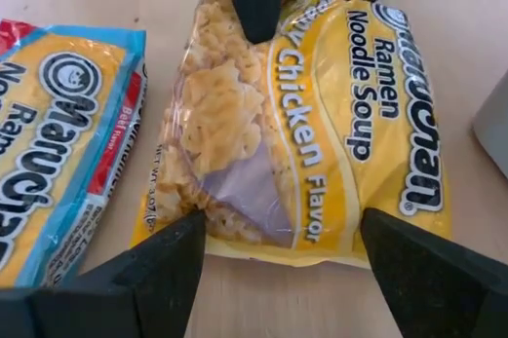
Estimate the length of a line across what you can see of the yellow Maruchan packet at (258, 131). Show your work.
Real size ~ 10.0 cm
Edges: (161, 130), (437, 134)
Size in the image = sqrt((437 - 161)**2 + (134 - 130)**2) = 276 px
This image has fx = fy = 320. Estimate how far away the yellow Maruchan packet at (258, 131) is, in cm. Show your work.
Distance = focal length * real size / size in the image = 320 * 10.0 / 276 = 11.6 cm
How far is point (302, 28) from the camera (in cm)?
12.3
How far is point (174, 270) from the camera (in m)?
0.078
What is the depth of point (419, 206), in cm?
10.8
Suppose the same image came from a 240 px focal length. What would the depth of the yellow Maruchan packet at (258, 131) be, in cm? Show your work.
Distance = focal length * real size / size in the image = 240 * 10.0 / 276 = 8.7 cm
